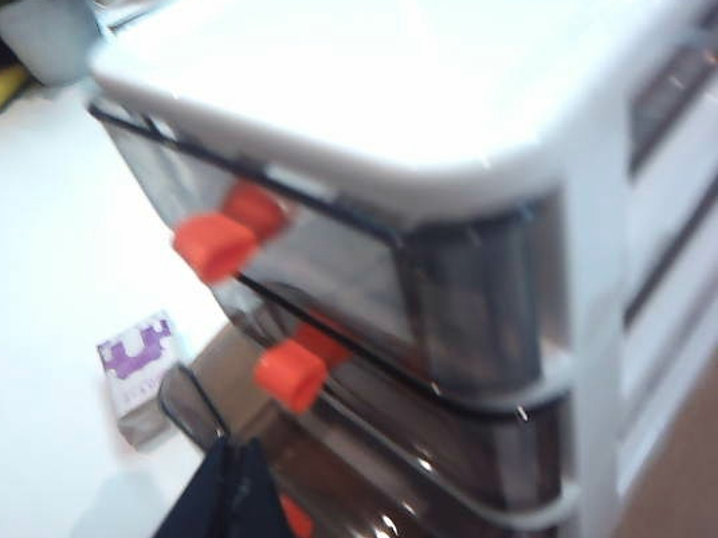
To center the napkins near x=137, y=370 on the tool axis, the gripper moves 9.4 cm to the left and 19.3 cm down.
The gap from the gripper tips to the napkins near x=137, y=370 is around 30.2 cm.
